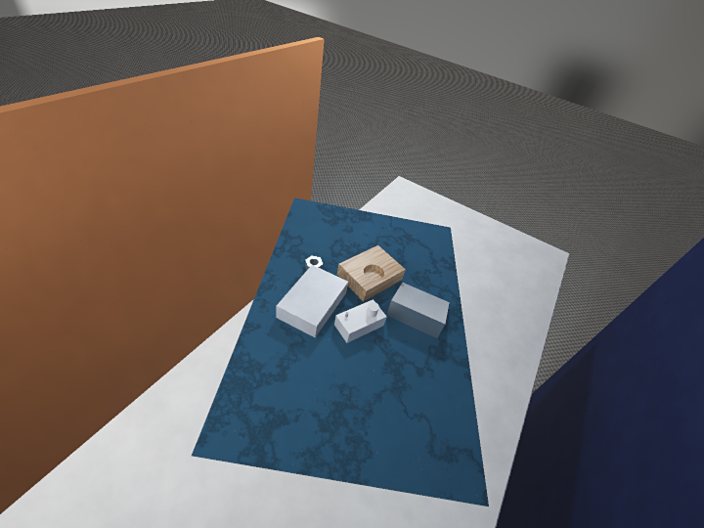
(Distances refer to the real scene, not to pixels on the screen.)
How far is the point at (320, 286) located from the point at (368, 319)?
0.11 metres

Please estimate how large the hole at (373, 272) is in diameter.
0.04 metres

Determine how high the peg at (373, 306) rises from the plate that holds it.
0.02 metres

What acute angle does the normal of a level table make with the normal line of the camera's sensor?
46 deg

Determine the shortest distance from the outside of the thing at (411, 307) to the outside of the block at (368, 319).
0.02 metres

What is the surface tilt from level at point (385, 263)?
1 deg

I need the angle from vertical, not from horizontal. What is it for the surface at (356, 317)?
90 deg

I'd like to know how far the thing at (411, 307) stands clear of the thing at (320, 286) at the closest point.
0.09 metres

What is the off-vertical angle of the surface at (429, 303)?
65 deg

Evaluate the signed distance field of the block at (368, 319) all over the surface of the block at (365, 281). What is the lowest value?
0.02 metres

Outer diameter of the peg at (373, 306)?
0.02 metres

